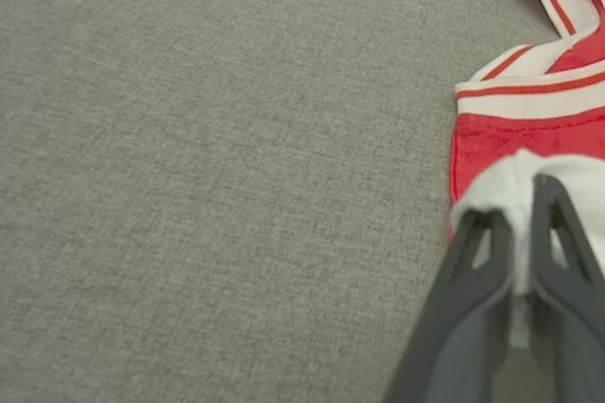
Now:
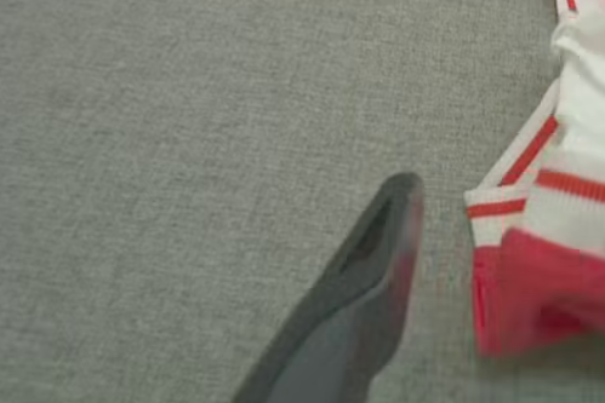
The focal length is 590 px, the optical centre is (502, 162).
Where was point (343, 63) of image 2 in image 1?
[269, 172]
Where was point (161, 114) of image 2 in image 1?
[73, 211]
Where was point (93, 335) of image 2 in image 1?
out of view
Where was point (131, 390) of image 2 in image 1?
out of view
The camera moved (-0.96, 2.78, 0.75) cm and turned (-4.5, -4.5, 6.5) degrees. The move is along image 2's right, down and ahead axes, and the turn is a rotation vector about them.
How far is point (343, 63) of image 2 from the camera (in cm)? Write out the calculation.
Same point in image 1: (269, 172)
Lens distortion: small
Without the rotation = (269, 172) rotated by (4.5, 4.5, -6.5) degrees = (321, 149)
Disparity in y = 149 - 63 = 86 px
Pixels from centre = 149 - 162 = -13 px
Depth = (focal length * move down - pixels from centre * move ahead) / disparity = (590 * 2.78 - (-13) * 0.75) / 86 = (1640.2 - (-9.75)) / 86 = 1649.95 / 86 = 19.2 cm
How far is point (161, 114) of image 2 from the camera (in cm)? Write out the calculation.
Same point in image 1: (73, 211)
Lens distortion: too large to triangulate
Depth: about 16.9 cm
